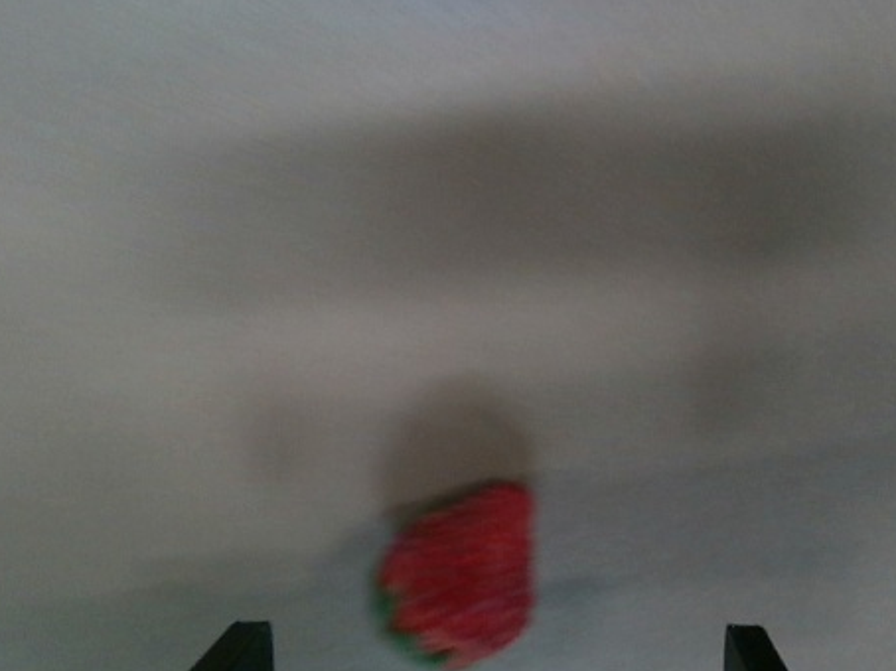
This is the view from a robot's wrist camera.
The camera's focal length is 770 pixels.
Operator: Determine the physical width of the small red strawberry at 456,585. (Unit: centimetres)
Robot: 3.1 centimetres
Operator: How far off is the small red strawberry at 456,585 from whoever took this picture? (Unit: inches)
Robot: 6.0 inches
